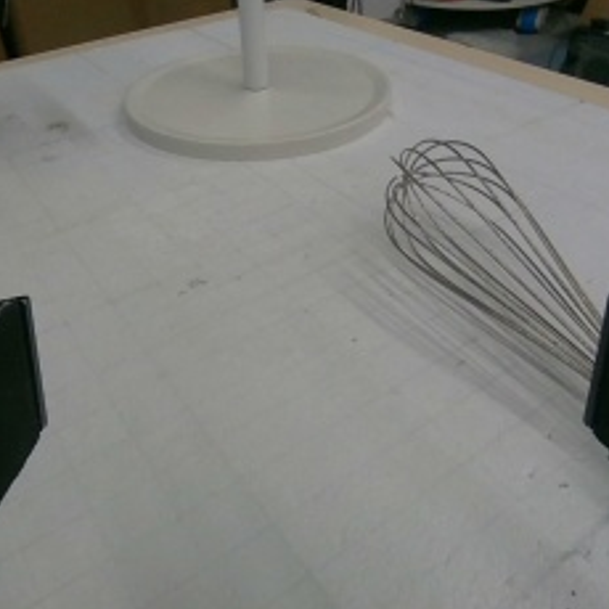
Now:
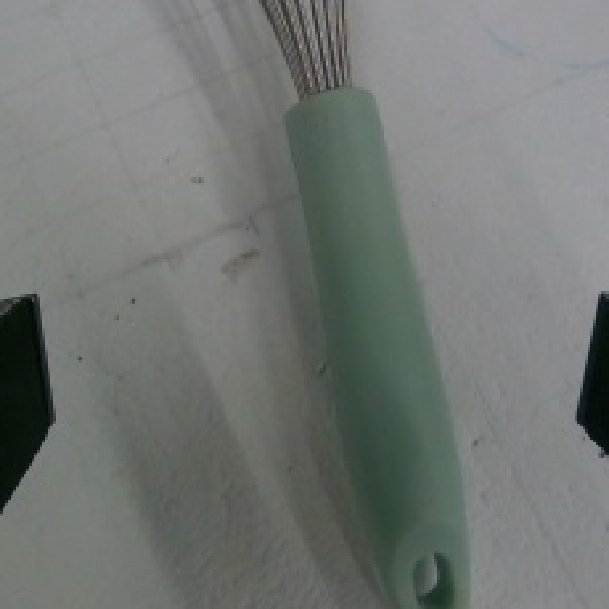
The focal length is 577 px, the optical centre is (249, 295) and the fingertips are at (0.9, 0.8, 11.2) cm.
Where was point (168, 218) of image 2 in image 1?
[558, 518]
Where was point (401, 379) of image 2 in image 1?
out of view
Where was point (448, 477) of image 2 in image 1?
out of view
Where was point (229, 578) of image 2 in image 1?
out of view
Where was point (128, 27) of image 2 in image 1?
[452, 393]
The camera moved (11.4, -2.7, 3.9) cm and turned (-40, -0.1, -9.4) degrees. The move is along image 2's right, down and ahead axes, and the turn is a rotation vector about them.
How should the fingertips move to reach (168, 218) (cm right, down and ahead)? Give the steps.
In image 1: (558, 518)
Lens distortion: small
Corrected for the turn = (558, 518) rotated by (40, 0.1, 9.4) degrees = (541, 147)
Parallax in x = 541 - 168 = 373 px
Pixels from centre = 541 - 249 = 292 px
Depth = (focal length · move right - pixels from centre · move ahead) / parallax = (577 · 11.4 - 292 · 3.9) / 373 = (6577.8 - 1138.8) / 373 = 5439 / 373 = 14.6 cm
Right of the camera = (x - centre x) · depth / focal length = (168 - 249) · 14.6 / 577 = -2.0 cm
Down from the camera = (y - centre y) · depth / focal length = (218 - 295) · 14.6 / 577 = -1.9 cm
From the fingertips = (right, down, depth) - fingertips = (-2.0, -1.9, 14.6) - (0.9, 0.8, 11.2) = (-2.9, -2.7, 3.4) cm
Between the fingers? no
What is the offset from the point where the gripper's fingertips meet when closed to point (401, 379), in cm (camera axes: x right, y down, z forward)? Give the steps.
In image 1: out of view, so can't triangulate
Depth by eye ≈ 12.3 cm
Right of the camera = (x - centre x) · depth / focal length = (401 - 249) · 12.3 / 577 = 3.2 cm
Down from the camera = (y - centre y) · depth / focal length = (379 - 295) · 12.3 / 577 = 1.8 cm
From the fingertips = (right, down, depth) - fingertips = (3.2, 1.8, 12.3) - (0.9, 0.8, 11.2) = (2.3, 1.0, 1.1) cm
Between the fingers? maybe
